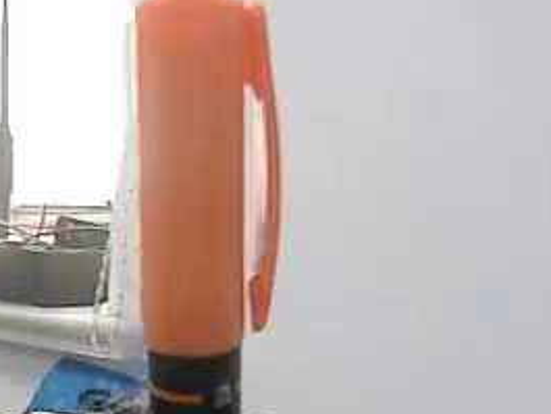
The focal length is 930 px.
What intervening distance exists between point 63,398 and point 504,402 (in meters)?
0.359

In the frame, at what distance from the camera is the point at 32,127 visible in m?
1.089

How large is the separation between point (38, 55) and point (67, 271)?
1.152 feet

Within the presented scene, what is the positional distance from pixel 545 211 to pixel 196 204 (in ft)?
1.476

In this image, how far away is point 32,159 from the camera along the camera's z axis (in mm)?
1084

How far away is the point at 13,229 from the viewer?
1074 mm

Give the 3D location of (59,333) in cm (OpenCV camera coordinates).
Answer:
(-18.2, 10.7, 78.1)

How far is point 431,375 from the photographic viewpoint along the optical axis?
572 mm

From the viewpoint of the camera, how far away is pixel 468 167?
0.562 meters

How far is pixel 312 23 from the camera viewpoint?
2.089 feet

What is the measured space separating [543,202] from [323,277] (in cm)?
15.9

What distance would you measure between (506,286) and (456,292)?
32 mm

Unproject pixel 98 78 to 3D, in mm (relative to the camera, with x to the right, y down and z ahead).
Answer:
(-192, -140, 1027)

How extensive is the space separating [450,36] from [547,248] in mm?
142

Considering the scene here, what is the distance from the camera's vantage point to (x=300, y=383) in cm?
63.3

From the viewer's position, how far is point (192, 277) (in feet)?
0.376

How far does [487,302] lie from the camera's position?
1.808 ft

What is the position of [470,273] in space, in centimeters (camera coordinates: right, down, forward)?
(11.6, 4.0, 55.9)
